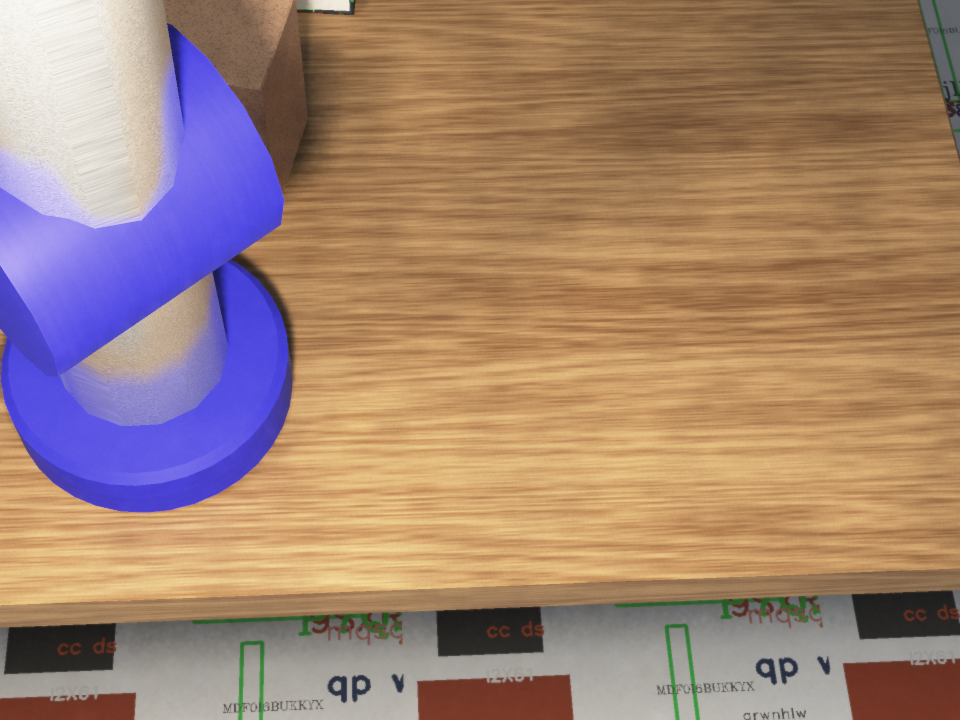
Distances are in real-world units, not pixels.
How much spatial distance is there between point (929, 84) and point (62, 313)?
1.622 ft

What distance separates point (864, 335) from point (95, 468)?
36.2cm

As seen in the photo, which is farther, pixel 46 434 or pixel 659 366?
pixel 659 366

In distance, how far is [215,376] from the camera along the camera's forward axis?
0.673m

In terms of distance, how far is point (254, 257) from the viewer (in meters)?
0.754

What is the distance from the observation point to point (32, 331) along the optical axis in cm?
55.2

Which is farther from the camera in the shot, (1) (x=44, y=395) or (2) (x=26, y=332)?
(1) (x=44, y=395)

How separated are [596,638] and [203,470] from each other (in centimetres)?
71.4

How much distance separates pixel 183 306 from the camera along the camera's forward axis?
612 mm

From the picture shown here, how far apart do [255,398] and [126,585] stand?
0.319 ft

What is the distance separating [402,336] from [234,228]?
0.172m

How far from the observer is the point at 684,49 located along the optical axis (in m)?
0.831

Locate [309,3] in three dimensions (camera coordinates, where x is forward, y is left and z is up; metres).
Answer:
(0.832, 0.091, 0.191)

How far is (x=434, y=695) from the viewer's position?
1.286m

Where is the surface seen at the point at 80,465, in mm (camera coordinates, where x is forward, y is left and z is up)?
(657, 169, -45)

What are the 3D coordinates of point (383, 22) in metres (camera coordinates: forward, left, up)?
(0.834, 0.052, 0.181)

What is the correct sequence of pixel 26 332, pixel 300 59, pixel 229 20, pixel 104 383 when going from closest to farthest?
pixel 26 332, pixel 104 383, pixel 229 20, pixel 300 59

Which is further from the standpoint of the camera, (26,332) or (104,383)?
(104,383)

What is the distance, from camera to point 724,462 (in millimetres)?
706

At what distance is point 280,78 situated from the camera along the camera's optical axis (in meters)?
0.722

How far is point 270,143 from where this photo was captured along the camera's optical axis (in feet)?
2.384

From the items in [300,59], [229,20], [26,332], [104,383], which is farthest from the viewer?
[300,59]

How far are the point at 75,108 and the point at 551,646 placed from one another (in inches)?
35.77
